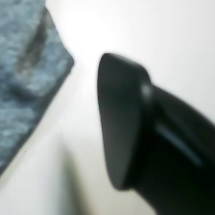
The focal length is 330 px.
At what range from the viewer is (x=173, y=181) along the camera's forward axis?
3.21 inches

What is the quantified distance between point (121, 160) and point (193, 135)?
2.5 cm

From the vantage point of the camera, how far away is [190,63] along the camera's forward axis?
184 millimetres

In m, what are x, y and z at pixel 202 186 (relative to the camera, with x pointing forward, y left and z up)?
(0.073, -0.018, -0.016)

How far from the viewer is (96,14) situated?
0.18m

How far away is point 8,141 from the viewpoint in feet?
0.48

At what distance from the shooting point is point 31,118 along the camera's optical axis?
0.508 feet

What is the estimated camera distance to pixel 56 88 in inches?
6.38

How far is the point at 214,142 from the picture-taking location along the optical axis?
0.08 meters

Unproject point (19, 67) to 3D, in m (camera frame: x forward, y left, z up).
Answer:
(0.155, 0.043, 0.020)

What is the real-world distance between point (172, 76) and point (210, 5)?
47 mm

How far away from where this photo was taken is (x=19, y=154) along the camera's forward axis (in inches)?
6.00

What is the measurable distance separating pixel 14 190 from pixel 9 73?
2.21 inches

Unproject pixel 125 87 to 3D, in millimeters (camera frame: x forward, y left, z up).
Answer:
(92, -4, 5)

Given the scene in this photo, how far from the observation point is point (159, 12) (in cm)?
18.7

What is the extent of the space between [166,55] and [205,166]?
117mm

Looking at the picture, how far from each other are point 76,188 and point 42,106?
43mm

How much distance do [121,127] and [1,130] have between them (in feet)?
0.24
